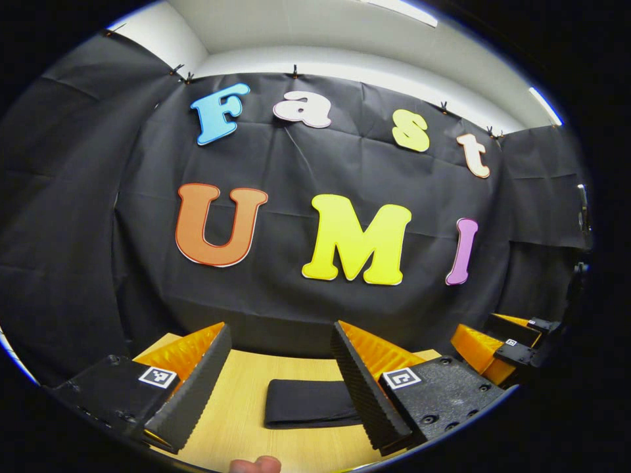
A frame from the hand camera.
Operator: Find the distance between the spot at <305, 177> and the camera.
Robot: Approximately 0.653m.
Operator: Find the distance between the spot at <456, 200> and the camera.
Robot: Approximately 0.730m.
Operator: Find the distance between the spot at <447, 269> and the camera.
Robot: Approximately 0.691m.
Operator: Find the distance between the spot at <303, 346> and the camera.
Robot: Approximately 0.622m.
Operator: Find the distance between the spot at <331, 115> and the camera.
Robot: Approximately 0.697m.
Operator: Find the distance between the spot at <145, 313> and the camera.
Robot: Approximately 0.540m.
